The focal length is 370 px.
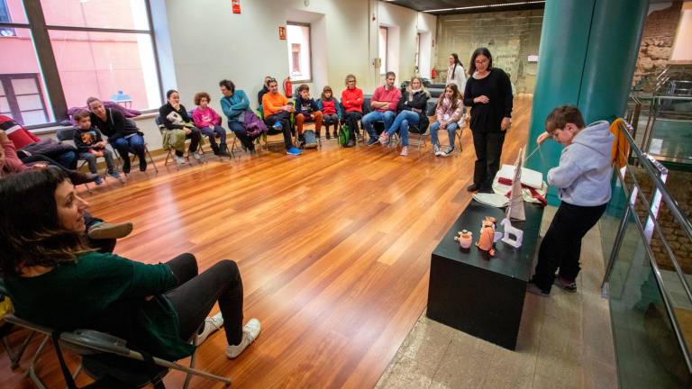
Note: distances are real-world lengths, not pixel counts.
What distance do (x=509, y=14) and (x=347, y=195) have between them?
1479cm

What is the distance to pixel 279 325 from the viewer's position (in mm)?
2260

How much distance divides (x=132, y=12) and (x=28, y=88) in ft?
6.67

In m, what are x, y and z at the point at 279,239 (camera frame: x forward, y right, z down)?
(3.34, -0.60, 0.40)

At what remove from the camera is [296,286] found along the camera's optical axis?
2.63m

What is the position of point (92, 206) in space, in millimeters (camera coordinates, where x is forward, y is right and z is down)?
(4156, -2864, 137)

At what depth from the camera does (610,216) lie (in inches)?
111

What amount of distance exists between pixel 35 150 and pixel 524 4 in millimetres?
15152

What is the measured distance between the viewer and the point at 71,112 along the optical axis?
202 inches

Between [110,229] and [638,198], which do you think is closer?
[110,229]

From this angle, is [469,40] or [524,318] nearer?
[524,318]

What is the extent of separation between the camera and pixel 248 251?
313 cm

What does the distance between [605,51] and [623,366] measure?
275 cm

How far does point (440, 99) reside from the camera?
20.0 ft

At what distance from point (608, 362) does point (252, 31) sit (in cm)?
767

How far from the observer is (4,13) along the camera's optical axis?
466cm

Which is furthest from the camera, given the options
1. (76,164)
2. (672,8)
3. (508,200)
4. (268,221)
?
(672,8)

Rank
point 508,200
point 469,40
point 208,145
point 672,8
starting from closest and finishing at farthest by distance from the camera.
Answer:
point 508,200 < point 208,145 < point 672,8 < point 469,40

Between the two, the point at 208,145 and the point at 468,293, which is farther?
the point at 208,145

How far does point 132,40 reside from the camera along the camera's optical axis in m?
6.10

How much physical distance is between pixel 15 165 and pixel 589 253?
16.6ft

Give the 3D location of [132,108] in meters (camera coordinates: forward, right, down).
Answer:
(6.18, -3.58, -1.44)

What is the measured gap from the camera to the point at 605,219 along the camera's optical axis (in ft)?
10.1
